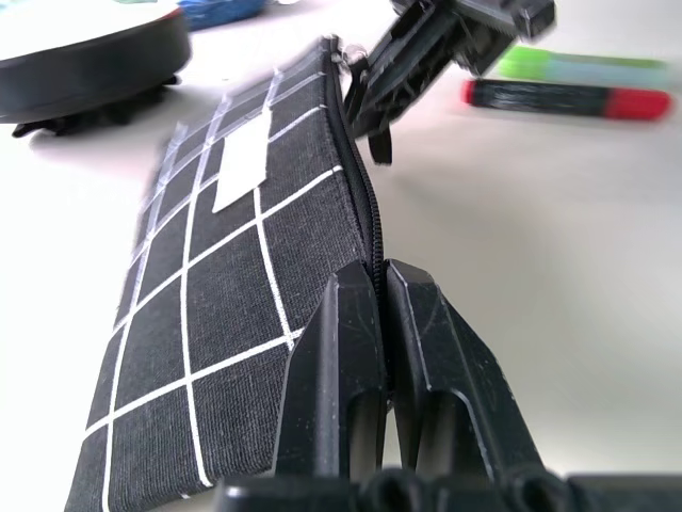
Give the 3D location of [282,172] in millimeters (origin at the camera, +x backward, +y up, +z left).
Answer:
(-155, 32, 21)

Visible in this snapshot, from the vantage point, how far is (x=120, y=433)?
13.5 cm

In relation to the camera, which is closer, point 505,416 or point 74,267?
point 505,416

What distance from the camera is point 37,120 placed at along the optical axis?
322 mm

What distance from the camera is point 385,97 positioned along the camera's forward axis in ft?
0.59

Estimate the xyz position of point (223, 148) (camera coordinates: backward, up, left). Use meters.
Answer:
(-0.204, 0.054, 0.056)

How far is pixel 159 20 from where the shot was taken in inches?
13.28

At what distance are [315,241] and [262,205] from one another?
0.121 feet

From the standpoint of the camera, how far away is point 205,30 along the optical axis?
0.58 m

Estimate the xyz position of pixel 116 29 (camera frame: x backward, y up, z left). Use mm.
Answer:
(-319, 178, 171)

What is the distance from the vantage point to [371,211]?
119mm

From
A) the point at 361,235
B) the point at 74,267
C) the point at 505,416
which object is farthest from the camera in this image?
the point at 74,267

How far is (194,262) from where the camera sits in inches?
6.29

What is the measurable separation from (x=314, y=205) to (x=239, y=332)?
0.04m

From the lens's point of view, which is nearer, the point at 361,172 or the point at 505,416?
the point at 505,416

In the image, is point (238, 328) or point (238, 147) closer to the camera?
point (238, 328)

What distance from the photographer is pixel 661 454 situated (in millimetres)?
129

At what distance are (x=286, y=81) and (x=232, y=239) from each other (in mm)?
99

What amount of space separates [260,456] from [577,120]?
276 mm

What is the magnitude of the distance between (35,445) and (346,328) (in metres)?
0.16

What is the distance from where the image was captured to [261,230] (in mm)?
144

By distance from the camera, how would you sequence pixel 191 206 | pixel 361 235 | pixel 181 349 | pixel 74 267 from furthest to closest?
pixel 74 267, pixel 191 206, pixel 181 349, pixel 361 235

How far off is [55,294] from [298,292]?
0.541 feet
